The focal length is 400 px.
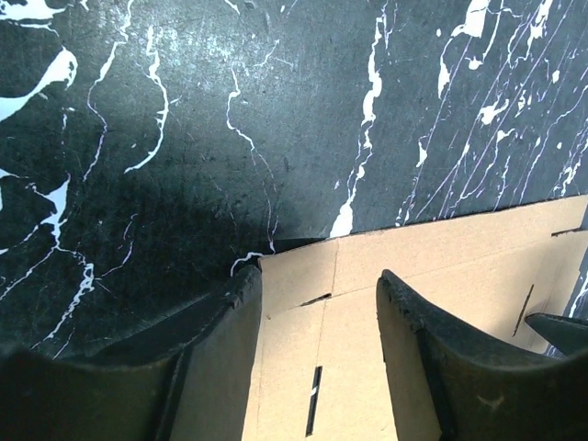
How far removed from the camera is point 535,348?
339 millimetres

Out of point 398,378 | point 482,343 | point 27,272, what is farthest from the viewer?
point 27,272

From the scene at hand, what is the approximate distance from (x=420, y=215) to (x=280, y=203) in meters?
0.080

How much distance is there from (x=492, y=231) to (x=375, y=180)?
10.6 cm

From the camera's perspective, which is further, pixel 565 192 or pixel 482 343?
pixel 565 192

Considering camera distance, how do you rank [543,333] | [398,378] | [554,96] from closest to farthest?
1. [398,378]
2. [554,96]
3. [543,333]

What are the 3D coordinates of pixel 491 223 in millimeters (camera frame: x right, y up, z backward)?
(116, -2, -225)

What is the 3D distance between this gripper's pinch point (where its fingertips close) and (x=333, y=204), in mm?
30

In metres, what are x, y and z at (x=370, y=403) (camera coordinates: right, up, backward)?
(0.045, -0.108, -0.229)

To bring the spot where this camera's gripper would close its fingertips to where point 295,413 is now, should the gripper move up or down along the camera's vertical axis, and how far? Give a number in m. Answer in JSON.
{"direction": "down", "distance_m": 0.078}

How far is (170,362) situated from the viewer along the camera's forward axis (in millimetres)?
61

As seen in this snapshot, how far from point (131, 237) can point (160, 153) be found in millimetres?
28

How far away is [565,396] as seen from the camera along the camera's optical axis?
3.5 cm

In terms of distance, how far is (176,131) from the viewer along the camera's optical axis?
122 mm

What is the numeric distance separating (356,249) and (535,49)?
0.447ft

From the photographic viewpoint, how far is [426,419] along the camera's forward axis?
0.070 metres

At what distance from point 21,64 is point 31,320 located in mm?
72

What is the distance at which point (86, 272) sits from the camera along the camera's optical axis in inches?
4.90

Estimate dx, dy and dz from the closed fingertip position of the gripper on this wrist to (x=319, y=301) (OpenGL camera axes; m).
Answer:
(0.003, -0.017, -0.028)

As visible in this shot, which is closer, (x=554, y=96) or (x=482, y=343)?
(x=482, y=343)

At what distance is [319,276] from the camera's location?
17.1 cm

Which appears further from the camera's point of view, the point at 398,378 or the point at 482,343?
the point at 398,378

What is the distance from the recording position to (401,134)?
0.546 feet

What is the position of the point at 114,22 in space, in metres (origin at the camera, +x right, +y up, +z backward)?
(-0.045, 0.050, -0.104)

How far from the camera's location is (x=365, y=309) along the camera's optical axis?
0.638ft

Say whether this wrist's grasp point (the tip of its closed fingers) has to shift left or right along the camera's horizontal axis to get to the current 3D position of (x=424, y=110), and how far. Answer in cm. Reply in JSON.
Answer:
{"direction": "right", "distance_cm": 4.7}

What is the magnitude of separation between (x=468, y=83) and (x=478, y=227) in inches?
3.30
